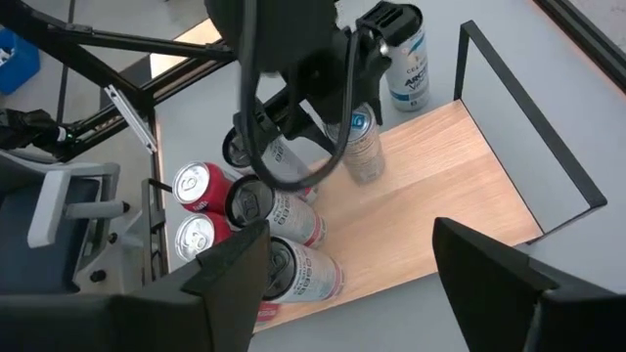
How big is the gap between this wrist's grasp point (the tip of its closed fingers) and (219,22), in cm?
12.7

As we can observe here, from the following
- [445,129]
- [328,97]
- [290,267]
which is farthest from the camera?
[445,129]

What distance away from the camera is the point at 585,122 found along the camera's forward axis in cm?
40.2

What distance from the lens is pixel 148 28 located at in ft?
7.526

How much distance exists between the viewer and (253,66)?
17.2 centimetres

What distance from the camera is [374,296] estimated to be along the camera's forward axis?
0.419m

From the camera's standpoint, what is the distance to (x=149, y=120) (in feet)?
2.263

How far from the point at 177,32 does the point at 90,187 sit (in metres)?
1.406

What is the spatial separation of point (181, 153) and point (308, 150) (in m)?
0.272

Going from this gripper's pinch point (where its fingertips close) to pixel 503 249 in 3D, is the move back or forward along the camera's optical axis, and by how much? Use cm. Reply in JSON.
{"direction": "back", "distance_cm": 3.2}

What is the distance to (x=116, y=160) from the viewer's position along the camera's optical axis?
1.898 meters

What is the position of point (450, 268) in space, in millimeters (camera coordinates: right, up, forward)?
(39, -26, 90)

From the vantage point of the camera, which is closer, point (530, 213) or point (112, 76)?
point (530, 213)

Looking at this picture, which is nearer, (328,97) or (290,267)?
(328,97)

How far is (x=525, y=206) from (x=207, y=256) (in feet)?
1.278

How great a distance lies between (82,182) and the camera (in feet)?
3.861

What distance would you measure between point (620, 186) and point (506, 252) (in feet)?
1.401

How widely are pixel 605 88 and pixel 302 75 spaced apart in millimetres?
425

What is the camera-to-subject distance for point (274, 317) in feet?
1.358

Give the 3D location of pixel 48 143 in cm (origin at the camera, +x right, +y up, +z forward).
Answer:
(-60.4, 7.9, 70.8)

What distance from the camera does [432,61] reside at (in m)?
0.503

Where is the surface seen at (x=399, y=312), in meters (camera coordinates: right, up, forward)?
(0.109, -0.172, 0.402)

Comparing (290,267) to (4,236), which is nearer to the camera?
(290,267)

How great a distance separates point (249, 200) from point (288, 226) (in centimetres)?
4.8

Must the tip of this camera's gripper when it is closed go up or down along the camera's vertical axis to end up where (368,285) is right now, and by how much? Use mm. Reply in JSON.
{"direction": "down", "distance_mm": 114}

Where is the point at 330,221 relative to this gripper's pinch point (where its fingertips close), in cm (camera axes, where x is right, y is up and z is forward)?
(1.1, -4.1, 32.4)

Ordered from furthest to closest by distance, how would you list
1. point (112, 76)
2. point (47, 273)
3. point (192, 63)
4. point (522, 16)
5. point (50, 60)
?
point (50, 60)
point (47, 273)
point (192, 63)
point (112, 76)
point (522, 16)
